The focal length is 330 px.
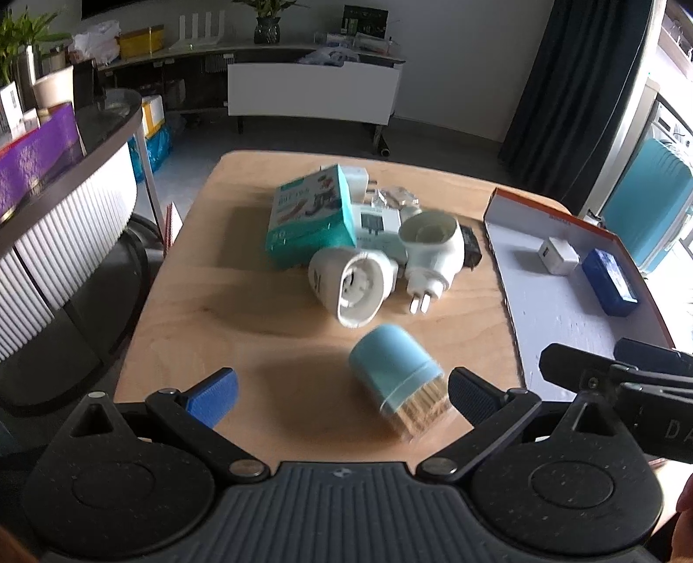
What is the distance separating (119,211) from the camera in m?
0.45

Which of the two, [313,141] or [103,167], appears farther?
[313,141]

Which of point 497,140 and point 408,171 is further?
point 497,140

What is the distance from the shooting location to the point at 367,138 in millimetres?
1326

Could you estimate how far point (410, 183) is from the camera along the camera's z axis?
1.276 ft

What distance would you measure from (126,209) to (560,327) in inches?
25.40

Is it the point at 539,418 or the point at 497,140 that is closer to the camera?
the point at 539,418

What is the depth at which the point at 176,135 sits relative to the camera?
3.783 feet

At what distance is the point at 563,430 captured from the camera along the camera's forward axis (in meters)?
0.06

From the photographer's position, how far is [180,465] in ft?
0.18

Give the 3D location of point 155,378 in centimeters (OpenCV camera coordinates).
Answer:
(-12.3, 6.1, 17.8)

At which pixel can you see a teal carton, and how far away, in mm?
(308, 216), 243 mm

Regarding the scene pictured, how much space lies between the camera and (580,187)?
1000 mm

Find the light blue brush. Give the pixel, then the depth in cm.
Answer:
(395,376), 16.8 cm

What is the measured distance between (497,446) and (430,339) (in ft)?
0.56

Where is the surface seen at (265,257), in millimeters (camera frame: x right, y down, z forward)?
(-67, -21, 266)

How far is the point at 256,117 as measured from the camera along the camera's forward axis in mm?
1351

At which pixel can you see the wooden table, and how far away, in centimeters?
(207, 303), 22.5 centimeters

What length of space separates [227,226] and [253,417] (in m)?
0.18

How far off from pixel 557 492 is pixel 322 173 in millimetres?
282
